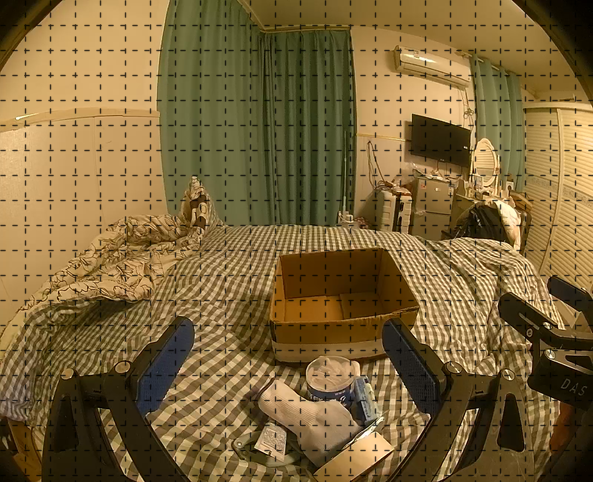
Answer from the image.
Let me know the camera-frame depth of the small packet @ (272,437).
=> 0.176 m.
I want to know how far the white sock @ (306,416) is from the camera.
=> 0.193 m.
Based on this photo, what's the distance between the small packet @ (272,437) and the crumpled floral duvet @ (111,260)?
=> 0.608 m.
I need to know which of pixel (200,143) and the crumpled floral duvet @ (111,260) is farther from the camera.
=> Pixel (200,143).
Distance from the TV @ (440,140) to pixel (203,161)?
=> 2.171 m.
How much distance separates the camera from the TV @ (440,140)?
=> 1.700 m.
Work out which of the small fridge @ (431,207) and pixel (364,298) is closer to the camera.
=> Pixel (364,298).
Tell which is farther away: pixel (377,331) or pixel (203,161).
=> Pixel (203,161).
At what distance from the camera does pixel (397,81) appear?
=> 1.606 m.
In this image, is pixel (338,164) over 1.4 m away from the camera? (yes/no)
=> Yes.
